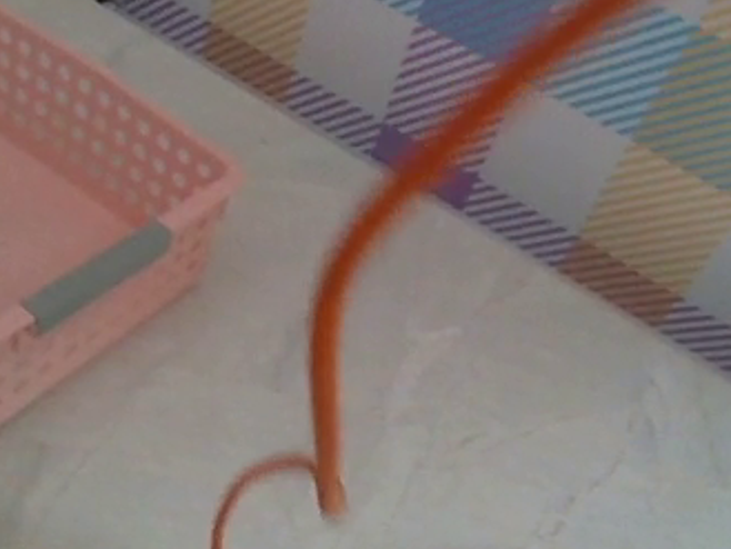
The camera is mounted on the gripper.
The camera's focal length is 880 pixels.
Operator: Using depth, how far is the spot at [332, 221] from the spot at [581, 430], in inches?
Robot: 8.1 in
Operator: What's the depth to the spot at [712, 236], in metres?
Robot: 0.597 m
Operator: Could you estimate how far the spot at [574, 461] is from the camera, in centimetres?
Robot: 47.6 cm
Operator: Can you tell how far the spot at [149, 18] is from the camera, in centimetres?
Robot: 76.6 cm
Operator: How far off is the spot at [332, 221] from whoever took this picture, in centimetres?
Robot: 56.9 cm
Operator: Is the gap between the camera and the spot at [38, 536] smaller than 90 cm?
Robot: yes
